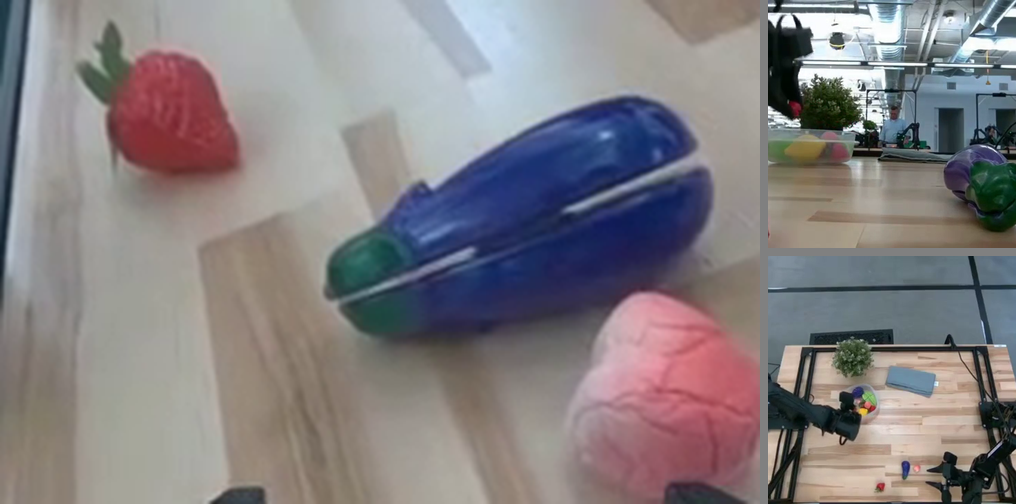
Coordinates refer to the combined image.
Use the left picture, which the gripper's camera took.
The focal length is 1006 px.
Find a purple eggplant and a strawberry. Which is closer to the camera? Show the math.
Purple eggplant: pixel (524, 217), depth: about 17.8 cm
Strawberry: pixel (170, 108), depth: about 25.9 cm
Compare the depths: 17.8 < 25.9
Answer: purple eggplant
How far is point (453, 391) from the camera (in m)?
0.188
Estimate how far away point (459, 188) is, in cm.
18.4
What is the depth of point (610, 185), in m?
0.176
